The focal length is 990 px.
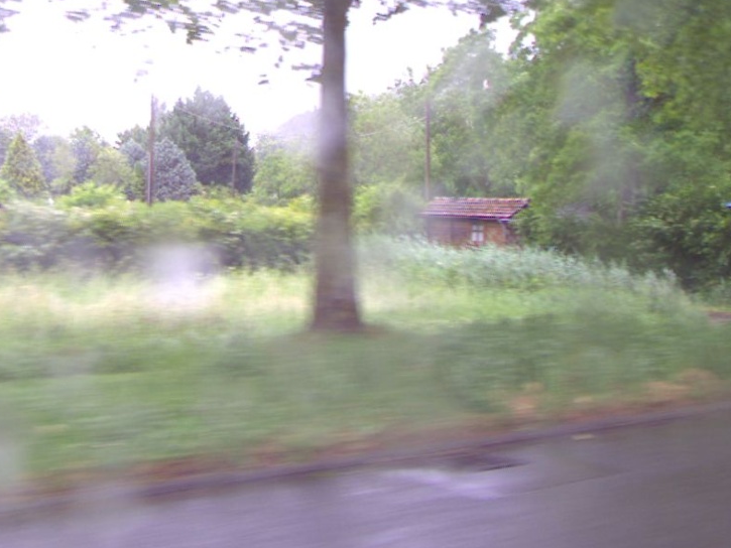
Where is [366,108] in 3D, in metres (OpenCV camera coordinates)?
(-0.10, -11.66, 73.40)

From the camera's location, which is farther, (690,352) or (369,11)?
(369,11)

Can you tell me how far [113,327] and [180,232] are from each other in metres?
11.1

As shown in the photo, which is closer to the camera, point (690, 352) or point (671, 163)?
point (690, 352)

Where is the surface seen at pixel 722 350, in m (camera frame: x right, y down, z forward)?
(3.20, 0.65, 10.12)

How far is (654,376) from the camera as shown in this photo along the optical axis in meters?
9.45

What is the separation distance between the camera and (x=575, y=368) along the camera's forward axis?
9.09m

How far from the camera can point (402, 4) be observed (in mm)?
16425

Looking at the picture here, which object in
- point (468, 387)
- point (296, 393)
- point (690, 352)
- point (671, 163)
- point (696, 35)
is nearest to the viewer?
point (296, 393)

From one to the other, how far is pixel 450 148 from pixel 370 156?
7480 millimetres

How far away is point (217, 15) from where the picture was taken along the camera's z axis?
1832 cm

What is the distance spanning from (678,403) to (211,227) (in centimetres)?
2197

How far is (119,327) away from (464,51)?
25306mm

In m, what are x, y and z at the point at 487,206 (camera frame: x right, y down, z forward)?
(4.75, -2.71, 42.27)

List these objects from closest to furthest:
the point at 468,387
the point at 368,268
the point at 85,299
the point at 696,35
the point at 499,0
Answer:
the point at 468,387 → the point at 499,0 → the point at 85,299 → the point at 696,35 → the point at 368,268

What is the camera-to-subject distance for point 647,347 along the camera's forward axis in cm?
985

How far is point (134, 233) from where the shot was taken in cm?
2691

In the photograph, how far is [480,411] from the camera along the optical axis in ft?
25.1

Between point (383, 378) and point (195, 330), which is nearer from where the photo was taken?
point (383, 378)

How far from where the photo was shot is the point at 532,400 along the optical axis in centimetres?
813

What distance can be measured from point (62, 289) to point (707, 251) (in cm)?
2297

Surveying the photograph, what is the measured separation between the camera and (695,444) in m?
9.83

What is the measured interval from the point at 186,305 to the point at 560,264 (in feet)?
42.2
